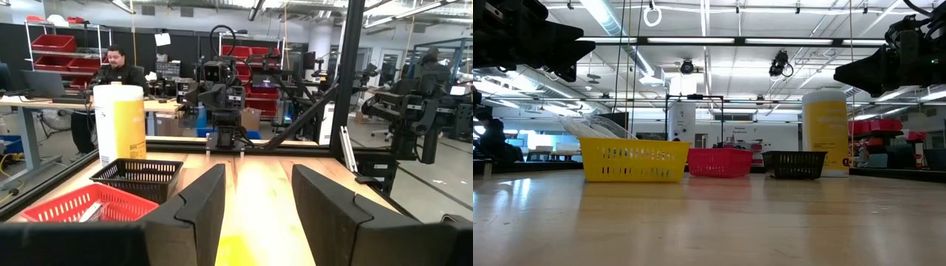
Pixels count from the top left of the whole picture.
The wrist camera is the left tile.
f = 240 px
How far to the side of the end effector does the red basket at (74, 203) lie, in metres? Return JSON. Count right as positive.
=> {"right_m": -0.278}
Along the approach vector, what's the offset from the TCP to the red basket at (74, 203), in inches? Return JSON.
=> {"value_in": 9.0}
